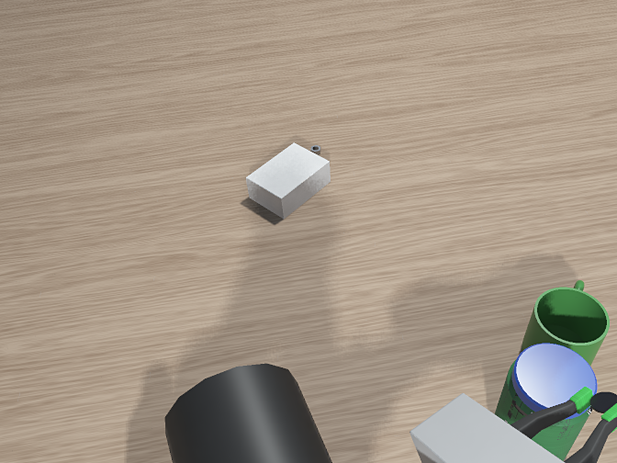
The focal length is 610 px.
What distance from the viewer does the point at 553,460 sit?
427 mm

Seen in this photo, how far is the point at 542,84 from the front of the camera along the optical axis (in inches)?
44.44

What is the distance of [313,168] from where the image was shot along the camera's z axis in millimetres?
938

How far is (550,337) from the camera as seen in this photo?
26.39 inches

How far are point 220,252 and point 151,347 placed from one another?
0.575 feet

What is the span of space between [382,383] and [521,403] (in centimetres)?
19.0

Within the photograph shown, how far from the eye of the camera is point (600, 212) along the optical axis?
89.5cm

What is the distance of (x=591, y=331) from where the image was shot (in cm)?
72.1

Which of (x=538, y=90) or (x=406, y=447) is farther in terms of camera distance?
(x=538, y=90)

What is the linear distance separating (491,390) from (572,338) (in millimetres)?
128

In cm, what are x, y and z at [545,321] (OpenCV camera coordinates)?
(29.4, 11.1, 75.6)

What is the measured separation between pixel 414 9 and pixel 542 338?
910 millimetres

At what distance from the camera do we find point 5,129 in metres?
1.136

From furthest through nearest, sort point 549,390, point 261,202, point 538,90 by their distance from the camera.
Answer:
point 538,90 → point 261,202 → point 549,390

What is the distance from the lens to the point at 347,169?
998mm

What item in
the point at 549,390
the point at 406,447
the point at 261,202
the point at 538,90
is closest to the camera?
the point at 549,390

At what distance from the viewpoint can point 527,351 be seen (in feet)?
1.949

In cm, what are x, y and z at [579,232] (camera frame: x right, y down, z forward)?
(38.8, 0.2, 87.0)

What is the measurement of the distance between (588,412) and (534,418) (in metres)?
0.114

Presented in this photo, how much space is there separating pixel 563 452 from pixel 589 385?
90 mm

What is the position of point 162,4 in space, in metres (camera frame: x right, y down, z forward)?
(-0.348, -0.539, 1.453)

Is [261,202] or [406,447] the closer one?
[406,447]
